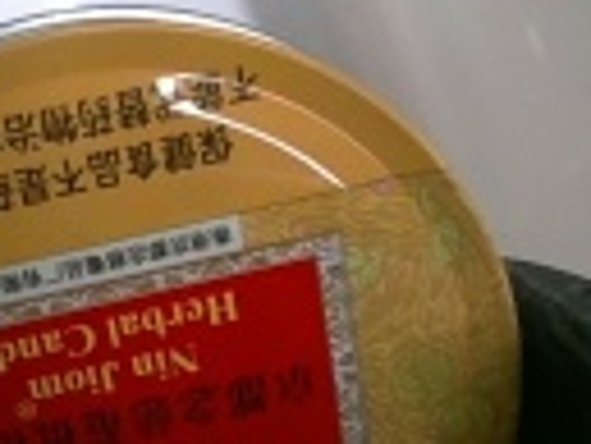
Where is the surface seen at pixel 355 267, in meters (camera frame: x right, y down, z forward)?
(0.004, 0.004, 0.085)

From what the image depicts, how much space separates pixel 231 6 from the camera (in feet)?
0.742

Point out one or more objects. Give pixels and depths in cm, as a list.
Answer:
- round yellow candy tin (121, 391): 8.0 cm

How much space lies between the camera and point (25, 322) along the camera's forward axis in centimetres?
7.7

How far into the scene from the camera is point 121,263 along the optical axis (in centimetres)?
7.9

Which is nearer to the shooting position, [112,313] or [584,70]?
[112,313]

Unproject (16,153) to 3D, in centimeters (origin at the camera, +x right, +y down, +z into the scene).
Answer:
(-2.1, -0.5, 7.5)

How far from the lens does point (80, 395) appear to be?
7.9cm

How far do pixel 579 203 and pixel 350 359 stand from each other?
7.17 inches

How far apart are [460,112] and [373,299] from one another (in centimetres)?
16.6

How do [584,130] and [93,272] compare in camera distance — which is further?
[584,130]

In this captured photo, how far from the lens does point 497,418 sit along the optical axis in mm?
92

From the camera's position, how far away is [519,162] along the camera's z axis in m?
0.252

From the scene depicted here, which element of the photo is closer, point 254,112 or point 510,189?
point 254,112

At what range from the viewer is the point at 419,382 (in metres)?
0.089

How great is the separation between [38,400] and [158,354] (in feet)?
0.034

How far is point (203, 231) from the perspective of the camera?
80 millimetres
